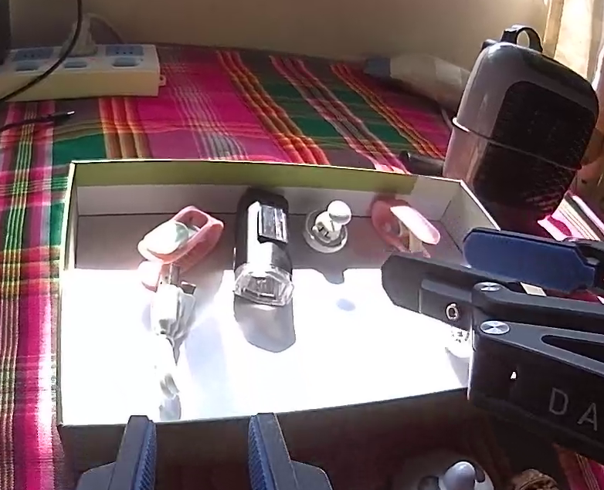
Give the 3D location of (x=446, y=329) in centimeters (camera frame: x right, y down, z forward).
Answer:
(7.6, 4.1, 23.7)

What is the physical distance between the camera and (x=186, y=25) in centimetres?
48.2

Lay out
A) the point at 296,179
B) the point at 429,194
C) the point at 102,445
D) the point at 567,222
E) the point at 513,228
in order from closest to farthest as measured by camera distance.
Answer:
the point at 102,445 → the point at 296,179 → the point at 429,194 → the point at 513,228 → the point at 567,222

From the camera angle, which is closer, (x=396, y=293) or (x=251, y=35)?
(x=396, y=293)

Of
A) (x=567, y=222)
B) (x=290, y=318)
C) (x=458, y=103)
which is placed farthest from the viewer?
(x=458, y=103)

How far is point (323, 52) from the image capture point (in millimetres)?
563

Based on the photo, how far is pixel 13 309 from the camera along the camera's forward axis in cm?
18.3

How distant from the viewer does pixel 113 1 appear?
1.416 feet

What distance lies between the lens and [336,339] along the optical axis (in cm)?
22.1

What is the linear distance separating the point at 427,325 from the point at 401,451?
0.261 ft

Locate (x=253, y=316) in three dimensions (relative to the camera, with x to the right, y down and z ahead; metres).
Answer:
(-0.022, 0.033, 0.217)

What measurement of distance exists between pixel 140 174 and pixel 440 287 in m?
0.162

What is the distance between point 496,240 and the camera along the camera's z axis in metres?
0.183

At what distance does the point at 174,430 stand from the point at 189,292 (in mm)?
88

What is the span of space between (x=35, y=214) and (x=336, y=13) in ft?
1.464

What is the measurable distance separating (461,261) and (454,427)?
0.126 meters

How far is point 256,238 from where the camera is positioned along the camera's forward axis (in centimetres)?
22.6

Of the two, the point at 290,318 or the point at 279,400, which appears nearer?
the point at 279,400

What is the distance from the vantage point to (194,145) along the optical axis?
32.1cm

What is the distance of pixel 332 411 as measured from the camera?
15.2cm

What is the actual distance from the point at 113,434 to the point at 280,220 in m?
0.142

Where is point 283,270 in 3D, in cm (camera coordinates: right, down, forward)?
(-0.8, 1.2, 21.8)

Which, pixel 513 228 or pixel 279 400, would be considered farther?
pixel 513 228
